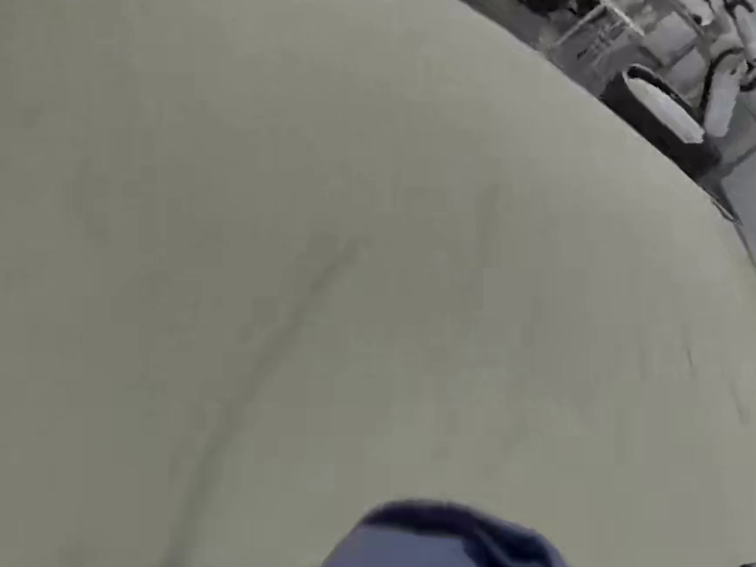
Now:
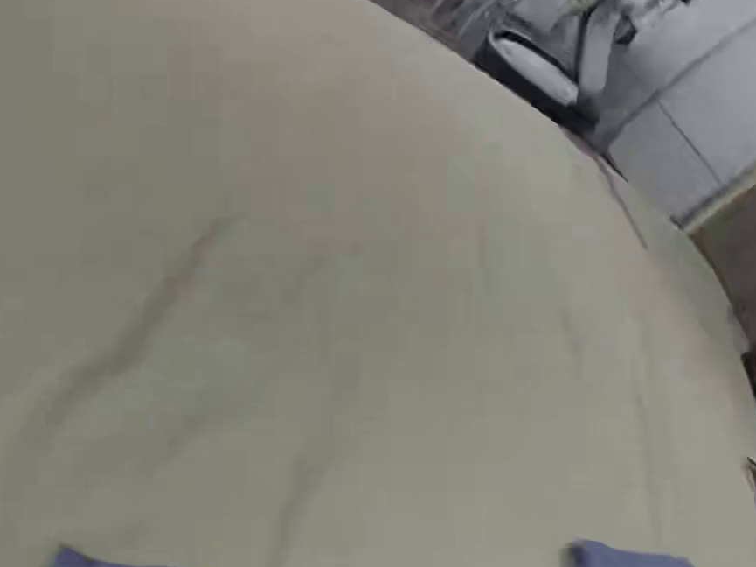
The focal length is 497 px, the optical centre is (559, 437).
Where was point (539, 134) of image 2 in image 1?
[694, 204]
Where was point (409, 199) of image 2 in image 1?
[634, 292]
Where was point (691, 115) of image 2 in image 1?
out of view
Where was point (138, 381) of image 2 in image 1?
[527, 438]
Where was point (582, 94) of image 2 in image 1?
[707, 136]
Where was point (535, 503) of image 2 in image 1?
[722, 530]
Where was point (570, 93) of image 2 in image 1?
[695, 134]
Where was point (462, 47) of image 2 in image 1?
[592, 82]
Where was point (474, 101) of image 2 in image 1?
[648, 177]
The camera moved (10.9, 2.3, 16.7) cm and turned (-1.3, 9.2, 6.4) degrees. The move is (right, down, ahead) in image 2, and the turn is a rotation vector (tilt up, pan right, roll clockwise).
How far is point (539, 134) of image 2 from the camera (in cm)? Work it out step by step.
In image 1: (694, 204)
Lens distortion: too large to triangulate
Depth ≈ 80.7 cm
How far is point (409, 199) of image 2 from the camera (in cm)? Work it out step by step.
In image 1: (634, 292)
Lens distortion: too large to triangulate
Depth ≈ 39.0 cm
